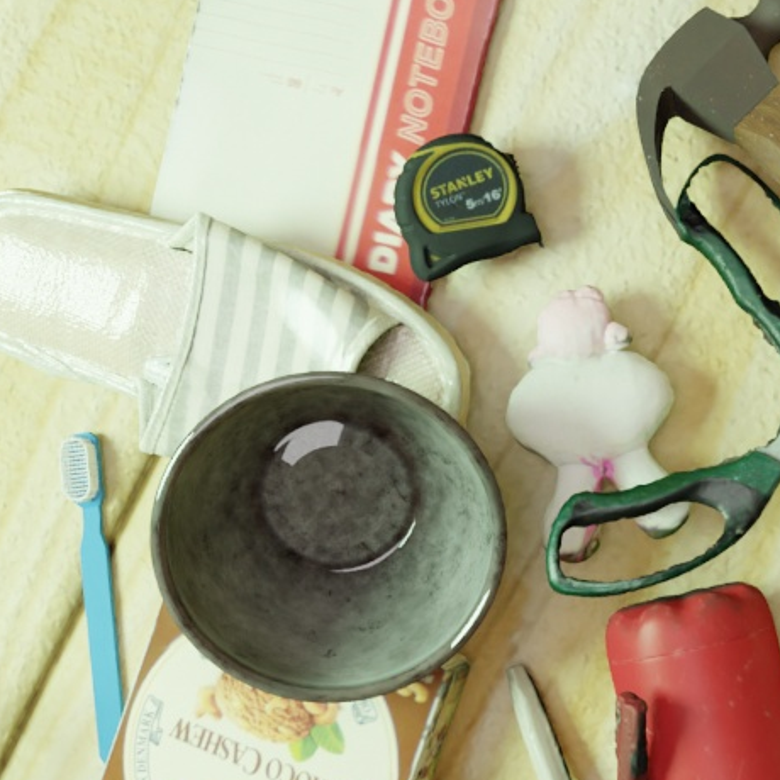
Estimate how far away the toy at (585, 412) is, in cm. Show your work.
Opposite edges: (568, 290), (667, 535)
Real size across the line of sight ≈ 11.9 cm
Apparent size = sqrt((667 - 568)^2 + (535 - 290)^2) = 264 px
Focal length ≈ 1560 px
Distance = focal length * real size / apparent size = 1560 * 11.9 / 264 = 70.3 cm
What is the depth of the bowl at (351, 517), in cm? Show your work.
Opposite edges: (151, 535), (506, 535)
Real size across the line of sight ≈ 15.3 cm
Apparent size = 506 - 151 = 355 px
Distance = focal length * real size / apparent size = 1560 * 15.3 / 355 = 67.2 cm
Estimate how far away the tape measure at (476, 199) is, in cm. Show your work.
Opposite edges: (438, 137), (481, 260)
Real size across the line of sight ≈ 5.9 cm
Apparent size = sqrt((481 - 438)^2 + (260 - 137)^2) = 130 px
Distance = focal length * real size / apparent size = 1560 * 5.9 / 130 = 70.8 cm
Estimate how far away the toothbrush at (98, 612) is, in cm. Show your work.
Opposite edges: (79, 432), (108, 758)
Real size across the line of sight ≈ 16.1 cm
Apparent size = sqrt((108 - 79)^2 + (758 - 432)^2) = 327 px
Distance = focal length * real size / apparent size = 1560 * 16.1 / 327 = 76.8 cm
